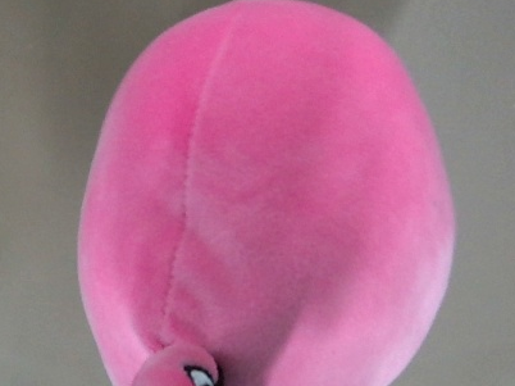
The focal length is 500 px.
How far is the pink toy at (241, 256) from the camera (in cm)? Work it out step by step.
Actual span ≈ 16.3 cm
Edge pixels: (82, 294), (451, 207)
Span in pixels = √((451 − 82)² + (294 − 207)²) = 379 px
Depth = focal length × actual span / span in pixels = 500 × 16.3 / 379 = 21.5 cm
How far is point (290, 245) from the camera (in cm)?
19.6
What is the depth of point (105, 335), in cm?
19.5
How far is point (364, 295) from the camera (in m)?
0.20
